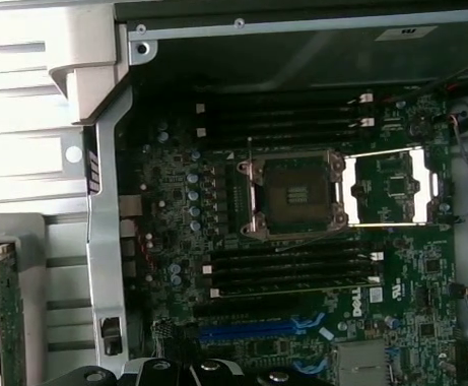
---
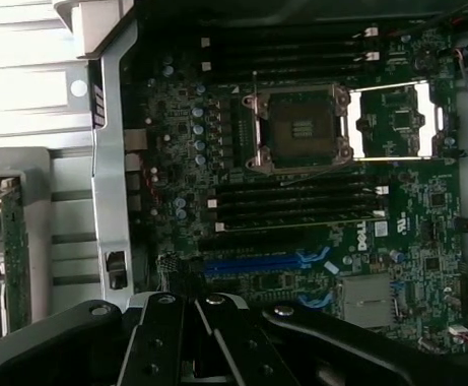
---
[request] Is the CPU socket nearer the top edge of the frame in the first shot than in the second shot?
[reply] No
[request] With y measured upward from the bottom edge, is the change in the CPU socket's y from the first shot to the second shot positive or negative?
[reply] Positive
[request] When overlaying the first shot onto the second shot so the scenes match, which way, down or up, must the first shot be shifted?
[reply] Up
